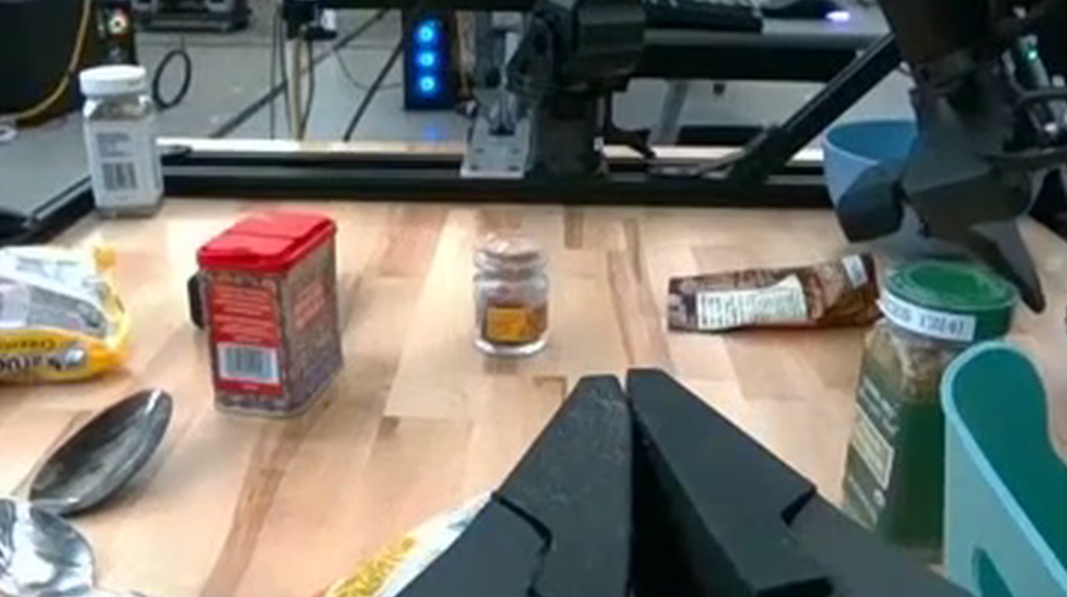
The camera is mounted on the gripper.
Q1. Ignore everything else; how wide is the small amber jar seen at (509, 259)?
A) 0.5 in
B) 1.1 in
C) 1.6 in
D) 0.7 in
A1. C) 1.6 in

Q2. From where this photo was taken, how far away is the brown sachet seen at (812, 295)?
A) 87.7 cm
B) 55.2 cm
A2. B) 55.2 cm

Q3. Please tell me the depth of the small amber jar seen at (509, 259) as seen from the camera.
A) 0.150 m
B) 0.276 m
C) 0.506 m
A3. C) 0.506 m

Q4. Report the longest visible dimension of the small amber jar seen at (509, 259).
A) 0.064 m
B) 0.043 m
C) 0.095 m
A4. A) 0.064 m

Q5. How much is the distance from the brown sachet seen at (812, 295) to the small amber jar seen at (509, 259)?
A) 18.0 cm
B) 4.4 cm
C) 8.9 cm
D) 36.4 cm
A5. A) 18.0 cm

